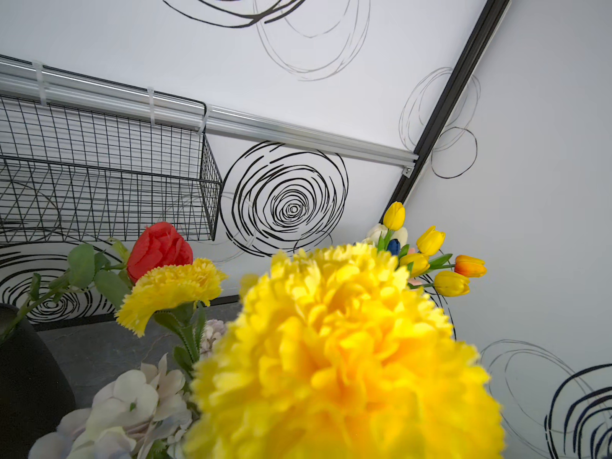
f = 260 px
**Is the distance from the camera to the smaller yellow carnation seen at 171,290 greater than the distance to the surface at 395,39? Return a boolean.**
false

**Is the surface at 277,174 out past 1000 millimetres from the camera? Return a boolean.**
false

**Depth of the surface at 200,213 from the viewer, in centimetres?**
55.0 centimetres

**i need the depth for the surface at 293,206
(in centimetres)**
63.5 centimetres

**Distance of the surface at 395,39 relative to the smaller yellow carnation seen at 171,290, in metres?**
0.563 metres

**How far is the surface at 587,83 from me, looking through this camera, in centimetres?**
40.0 centimetres

